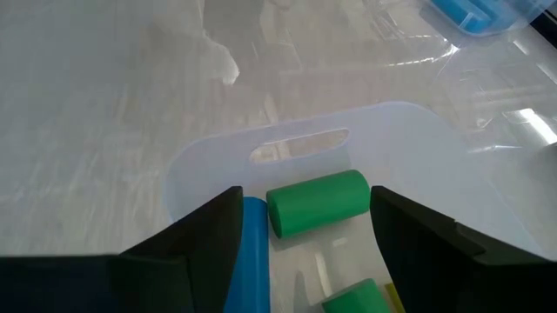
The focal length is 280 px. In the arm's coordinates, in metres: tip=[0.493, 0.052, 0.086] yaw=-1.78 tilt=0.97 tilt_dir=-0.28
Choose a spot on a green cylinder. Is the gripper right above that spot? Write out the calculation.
Green cylinder: pixel (316, 203)
Going straight down, the gripper lands at: (282, 262)
Offset right in the picture ≈ 0.017 m
Offset up in the picture ≈ 0.026 m
Picture right, in the arm's axes = (cos(yaw), sin(yaw)) = (cos(-1.78), sin(-1.78)) = (-0.208, -0.978)
Picture up, in the arm's axes = (-sin(yaw), cos(yaw)) = (0.978, -0.208)
Move = offset right × picture right + offset up × picture up = 0.017 × (-0.208, -0.978) + 0.026 × (0.978, -0.208) = (0.022, -0.022) m
Target = tip + move = (0.493, 0.052) + (0.022, -0.022) = (0.515, 0.030) m
Distance to move = √(0.022² + (-0.022)²) = 0.031 m
Lined up (within 0.02 m)? 0.031 ≥ 0.02, so no
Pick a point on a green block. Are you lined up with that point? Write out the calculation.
Green block: pixel (359, 299)
Going straight down, the gripper lands at: (282, 262)
Offset right in the picture ≈ 0.036 m
Offset up in the picture ≈ -0.025 m
Picture right, in the arm's axes = (cos(yaw), sin(yaw)) = (cos(-1.78), sin(-1.78)) = (-0.208, -0.978)
Picture up, in the arm's axes = (-sin(yaw), cos(yaw)) = (0.978, -0.208)
Move = offset right × picture right + offset up × picture up = 0.036 × (-0.208, -0.978) + (-0.025) × (0.978, -0.208) = (-0.032, -0.030) m
Target = tip + move = (0.493, 0.052) + (-0.032, -0.030) = (0.461, 0.022) m
Distance to move = √((-0.032)² + (-0.030)²) = 0.044 m
Lined up (within 0.02 m)? 0.044 ≥ 0.02, so no
